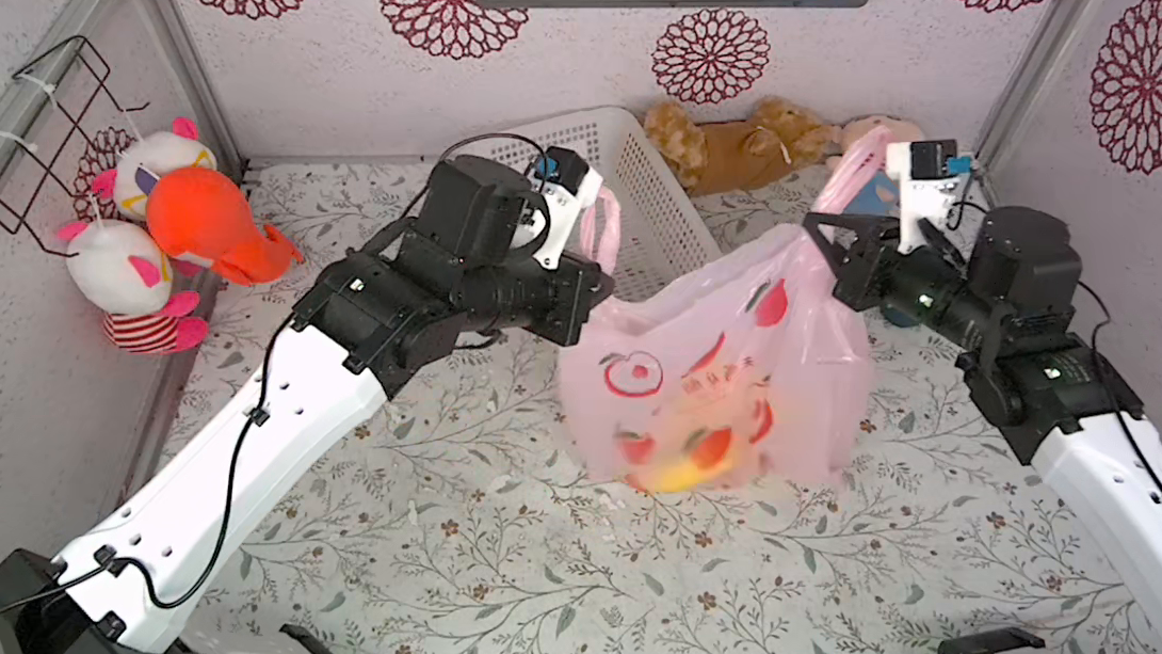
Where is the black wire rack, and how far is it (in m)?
(20, 173), 0.769 m
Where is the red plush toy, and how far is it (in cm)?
(211, 218), 88.8 cm
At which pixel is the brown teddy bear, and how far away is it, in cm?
(780, 136), 113.6 cm
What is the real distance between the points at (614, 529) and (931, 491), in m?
0.36
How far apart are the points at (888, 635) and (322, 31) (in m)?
1.01
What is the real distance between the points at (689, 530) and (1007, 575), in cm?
33.8
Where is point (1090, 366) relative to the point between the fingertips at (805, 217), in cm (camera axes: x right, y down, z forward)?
14.1, 10.7, -18.9
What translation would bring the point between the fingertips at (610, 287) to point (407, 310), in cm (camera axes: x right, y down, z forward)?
-13.2, -0.1, -22.9
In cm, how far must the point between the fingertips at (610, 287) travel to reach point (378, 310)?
27.1
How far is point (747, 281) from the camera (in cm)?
74.3
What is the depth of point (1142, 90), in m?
0.96
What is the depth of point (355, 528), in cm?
88.0
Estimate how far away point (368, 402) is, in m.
0.48
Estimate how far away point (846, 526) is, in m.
0.88
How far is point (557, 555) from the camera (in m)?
0.86
